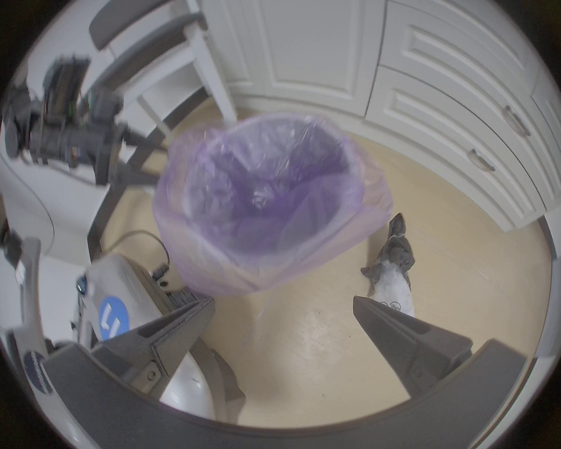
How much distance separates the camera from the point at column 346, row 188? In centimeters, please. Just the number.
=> 14.9
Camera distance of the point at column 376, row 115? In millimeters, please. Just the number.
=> 358
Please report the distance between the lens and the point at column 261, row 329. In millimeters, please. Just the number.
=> 322
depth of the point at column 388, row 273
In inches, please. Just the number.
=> 10.7
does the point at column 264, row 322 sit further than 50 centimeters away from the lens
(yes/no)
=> no
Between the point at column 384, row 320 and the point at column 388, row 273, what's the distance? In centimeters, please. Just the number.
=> 28.4
